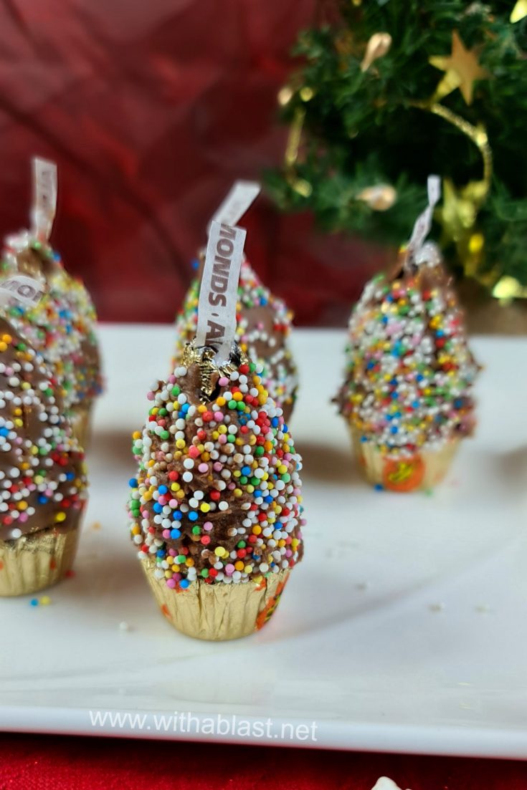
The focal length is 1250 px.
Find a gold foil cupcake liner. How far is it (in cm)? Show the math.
Location: (218, 605)
Endpoints: (158, 604), (276, 605)
Size in pixels = √((276 − 158)² + (605 − 604)²) = 118 px
Real size ≈ 2.2 cm
Depth = focal length × real size / size in pixels = 1250 × 2.2 / 118 = 23.3 cm
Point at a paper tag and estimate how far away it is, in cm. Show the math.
Location: (221, 289)
Endpoints: (214, 360), (226, 226)
Size in pixels = √((226 − 214)² + (360 − 226)²) = 135 px
Real size ≈ 2.3 cm
Depth = focal length × real size / size in pixels = 1250 × 2.3 / 135 = 21.3 cm
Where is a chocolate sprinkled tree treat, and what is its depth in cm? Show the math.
Location: (218, 473)
Endpoints: (214, 220), (218, 637)
Size in pixels = √((218 − 214)² + (637 − 220)²) = 417 px
Real size ≈ 7.4 cm
Depth = focal length × real size / size in pixels = 1250 × 7.4 / 417 = 22.2 cm
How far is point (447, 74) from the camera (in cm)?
32.6
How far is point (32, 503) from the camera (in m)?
0.237
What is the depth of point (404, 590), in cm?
25.3
